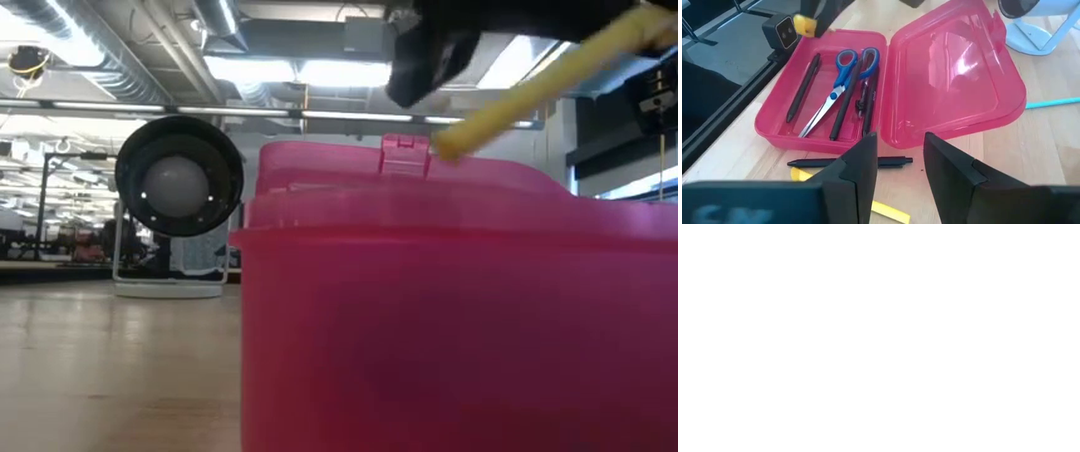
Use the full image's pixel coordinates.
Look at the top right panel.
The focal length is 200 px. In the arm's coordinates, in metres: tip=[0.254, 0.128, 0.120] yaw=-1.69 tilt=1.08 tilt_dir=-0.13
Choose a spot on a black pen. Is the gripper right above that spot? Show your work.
Black pen: pixel (892, 162)
Going straight down, the gripper lands at: (888, 209)
Offset right in the picture ≈ 0.006 m
Offset up in the picture ≈ 0.051 m
Picture right, in the arm's axes = (cos(yaw), sin(yaw)) = (cos(-1.69), sin(-1.69)) = (-0.119, -0.993)
Picture up, in the arm's axes = (-sin(yaw), cos(yaw)) = (0.993, -0.119)
Move = offset right * picture right + offset up * picture up = 0.006 * (-0.119, -0.993) + 0.051 * (0.993, -0.119) = (0.050, -0.012) m
New position = tip + move = (0.254, 0.128) + (0.050, -0.012) = (0.304, 0.116) m
Distance to move = sqrt(0.050^2 + (-0.012)^2) = 0.051 m
Lined up (within 0.02 m)? 0.051 >= 0.02, so no
